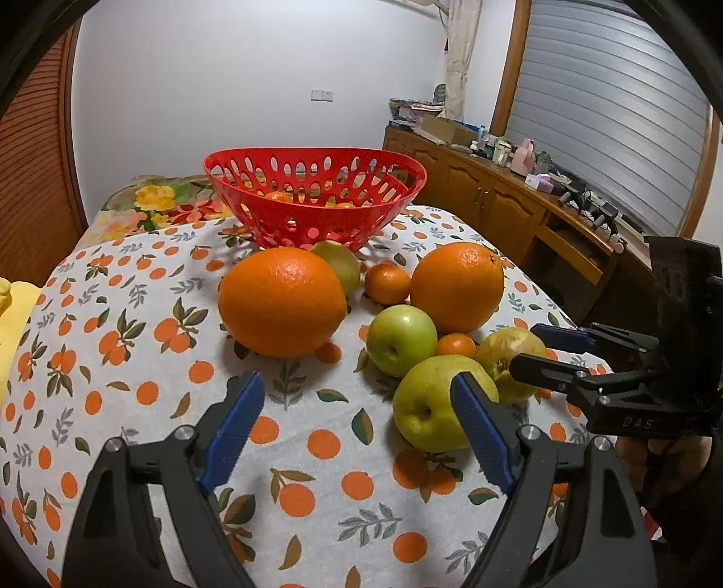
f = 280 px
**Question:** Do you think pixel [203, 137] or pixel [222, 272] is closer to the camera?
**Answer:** pixel [222, 272]

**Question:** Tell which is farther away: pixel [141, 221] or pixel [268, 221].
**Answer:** pixel [141, 221]

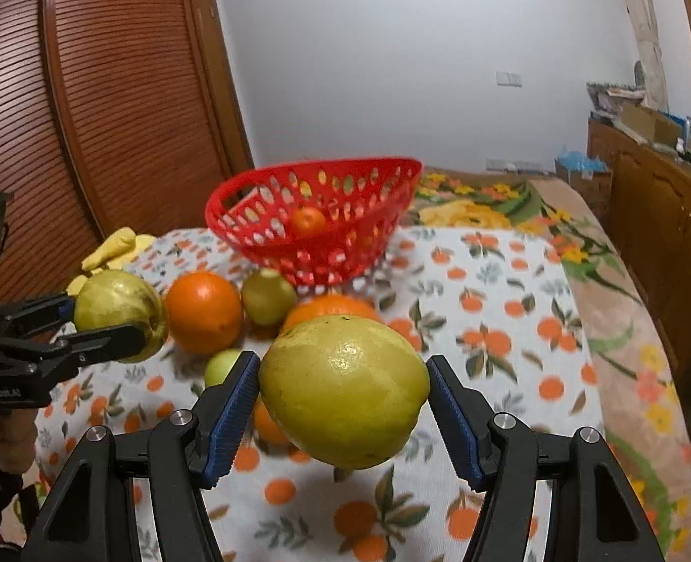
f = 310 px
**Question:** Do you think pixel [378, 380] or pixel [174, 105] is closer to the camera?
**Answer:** pixel [378, 380]

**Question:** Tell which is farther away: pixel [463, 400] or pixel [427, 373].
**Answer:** pixel [427, 373]

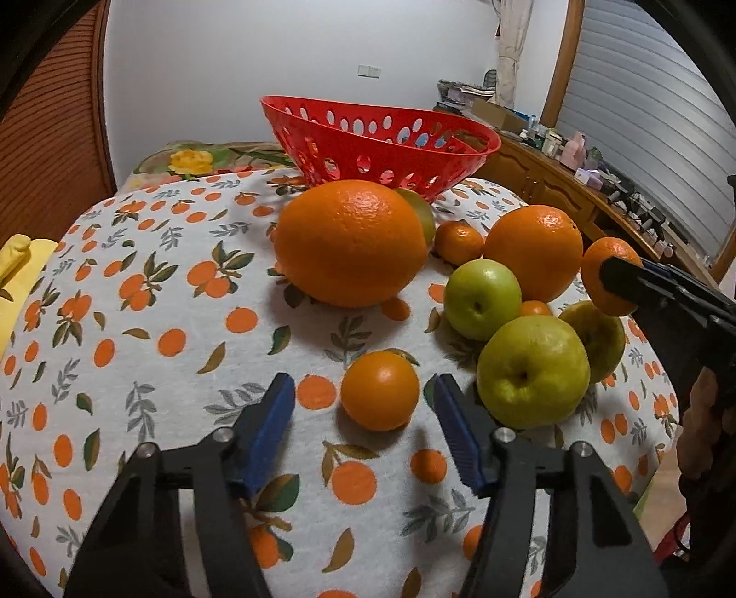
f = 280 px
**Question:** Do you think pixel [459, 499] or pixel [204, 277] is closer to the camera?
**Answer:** pixel [459, 499]

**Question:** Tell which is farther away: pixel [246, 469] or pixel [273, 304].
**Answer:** pixel [273, 304]

